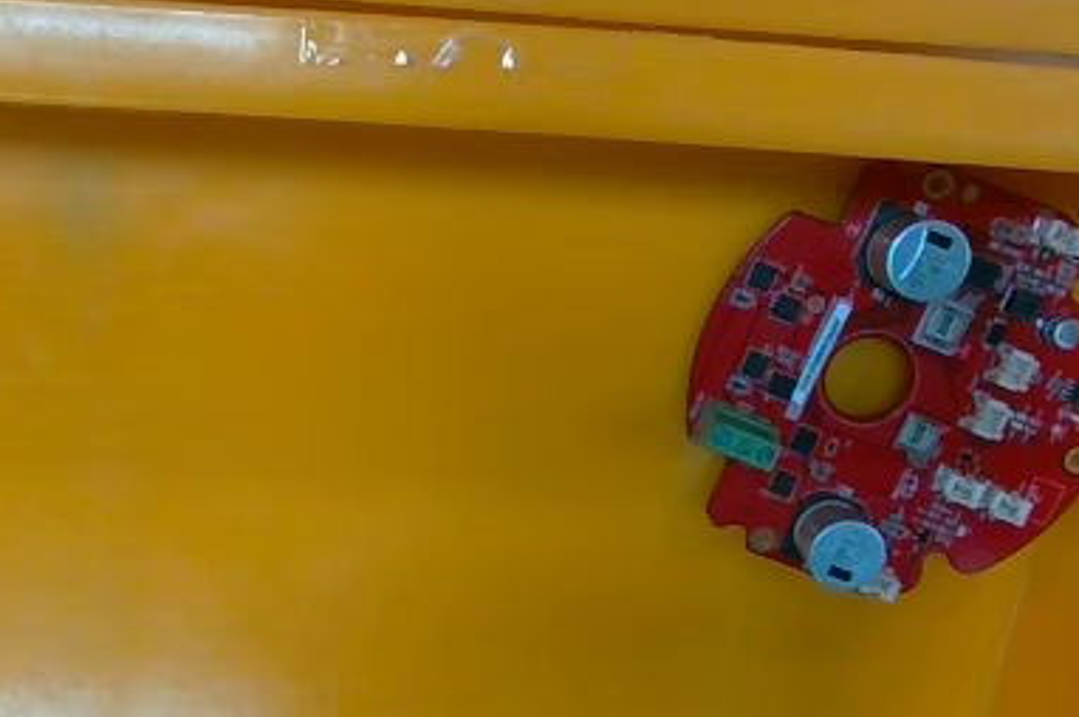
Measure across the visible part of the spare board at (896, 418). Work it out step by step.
Real span ≈ 9.3 cm
Opposite edges: (896, 173), (896, 597)
Apparent span = 597 - 173 = 424 px
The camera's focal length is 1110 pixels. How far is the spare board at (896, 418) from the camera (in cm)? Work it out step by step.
Depth = focal length × real span / apparent span = 1110 × 9.3 / 424 = 24.3 cm
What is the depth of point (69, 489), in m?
0.250
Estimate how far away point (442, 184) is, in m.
0.231
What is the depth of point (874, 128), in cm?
16.8
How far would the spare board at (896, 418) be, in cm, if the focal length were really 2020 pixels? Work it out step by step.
Depth = focal length × real span / apparent span = 2020 × 9.3 / 424 = 44.3 cm
